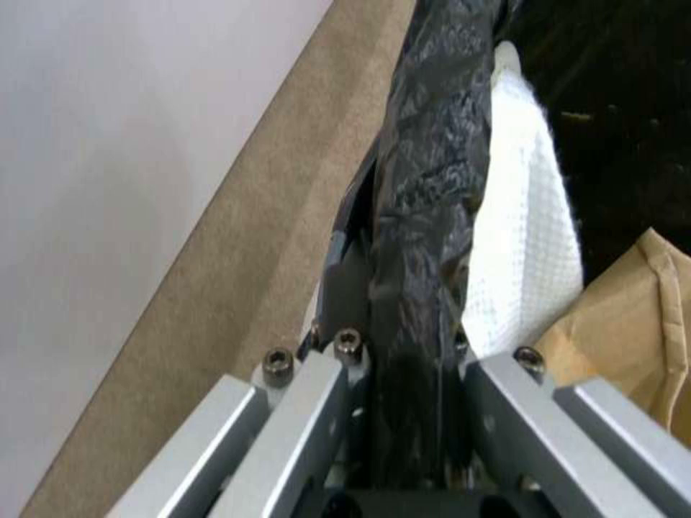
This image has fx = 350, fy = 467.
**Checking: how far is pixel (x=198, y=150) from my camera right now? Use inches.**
19.9in

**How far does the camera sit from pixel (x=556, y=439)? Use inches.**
2.7in

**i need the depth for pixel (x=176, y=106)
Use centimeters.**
43.0cm

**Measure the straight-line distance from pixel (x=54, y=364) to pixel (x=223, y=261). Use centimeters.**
23.2cm

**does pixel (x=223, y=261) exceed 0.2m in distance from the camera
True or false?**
True

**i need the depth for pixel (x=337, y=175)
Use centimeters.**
67.0cm

